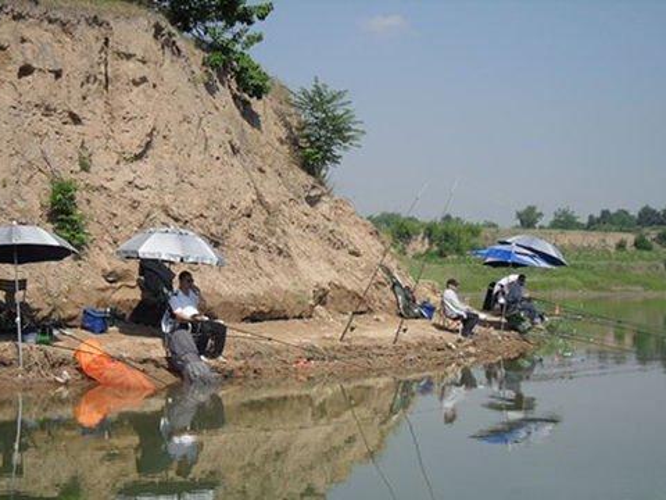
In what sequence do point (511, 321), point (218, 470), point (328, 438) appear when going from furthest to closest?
1. point (511, 321)
2. point (328, 438)
3. point (218, 470)

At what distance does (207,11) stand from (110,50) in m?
4.51

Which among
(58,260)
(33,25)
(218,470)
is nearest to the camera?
(218,470)

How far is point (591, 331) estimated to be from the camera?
28.0 metres

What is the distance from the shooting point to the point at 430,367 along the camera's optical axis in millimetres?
18790

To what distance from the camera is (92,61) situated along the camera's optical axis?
1963 centimetres

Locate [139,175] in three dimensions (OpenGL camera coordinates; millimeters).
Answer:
(-3644, 1398, -19127)

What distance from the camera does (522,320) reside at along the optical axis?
23250mm

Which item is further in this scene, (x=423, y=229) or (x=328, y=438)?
(x=423, y=229)

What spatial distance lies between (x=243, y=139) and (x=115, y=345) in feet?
28.3

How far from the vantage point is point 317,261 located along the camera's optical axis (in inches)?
863

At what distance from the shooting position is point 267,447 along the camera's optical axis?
11.9 m

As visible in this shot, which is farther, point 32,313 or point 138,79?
point 138,79

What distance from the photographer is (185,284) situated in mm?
15702

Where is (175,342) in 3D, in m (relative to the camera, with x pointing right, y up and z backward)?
(-2.36, -1.38, -15.25)

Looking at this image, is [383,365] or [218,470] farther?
[383,365]

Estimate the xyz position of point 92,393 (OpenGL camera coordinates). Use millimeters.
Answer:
(-3405, -2031, -14350)

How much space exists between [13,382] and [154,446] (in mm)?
3702

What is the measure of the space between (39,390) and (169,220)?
551 centimetres

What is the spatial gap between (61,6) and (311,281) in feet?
24.1

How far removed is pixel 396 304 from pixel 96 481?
1393 centimetres

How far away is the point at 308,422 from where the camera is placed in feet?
44.0

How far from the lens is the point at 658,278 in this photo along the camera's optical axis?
201 feet
